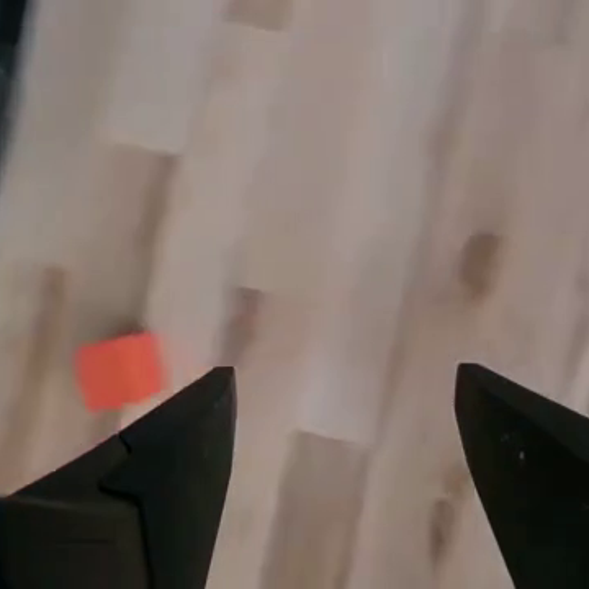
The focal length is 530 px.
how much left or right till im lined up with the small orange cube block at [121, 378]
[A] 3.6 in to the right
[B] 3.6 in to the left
B
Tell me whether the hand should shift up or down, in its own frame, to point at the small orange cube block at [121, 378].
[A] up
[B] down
B
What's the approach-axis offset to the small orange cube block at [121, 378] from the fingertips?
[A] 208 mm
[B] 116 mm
B
